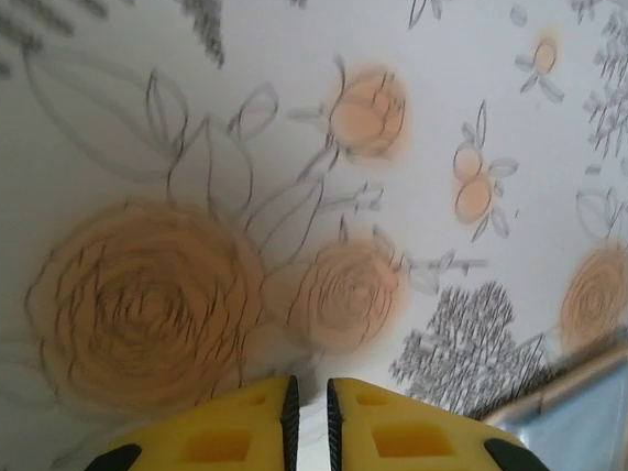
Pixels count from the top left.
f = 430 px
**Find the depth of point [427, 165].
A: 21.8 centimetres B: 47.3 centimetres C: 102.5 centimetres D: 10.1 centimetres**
D: 10.1 centimetres

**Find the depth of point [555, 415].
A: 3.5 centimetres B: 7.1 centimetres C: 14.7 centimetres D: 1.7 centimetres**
C: 14.7 centimetres

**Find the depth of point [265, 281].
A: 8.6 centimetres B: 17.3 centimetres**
A: 8.6 centimetres

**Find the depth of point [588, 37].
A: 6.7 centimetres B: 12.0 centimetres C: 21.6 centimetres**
B: 12.0 centimetres

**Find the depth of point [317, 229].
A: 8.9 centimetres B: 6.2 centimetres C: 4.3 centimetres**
A: 8.9 centimetres

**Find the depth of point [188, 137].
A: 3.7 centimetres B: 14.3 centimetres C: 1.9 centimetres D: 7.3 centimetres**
D: 7.3 centimetres

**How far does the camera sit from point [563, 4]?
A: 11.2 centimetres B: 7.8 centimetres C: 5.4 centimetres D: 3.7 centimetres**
A: 11.2 centimetres

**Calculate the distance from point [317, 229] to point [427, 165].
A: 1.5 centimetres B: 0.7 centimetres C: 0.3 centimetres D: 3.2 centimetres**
D: 3.2 centimetres

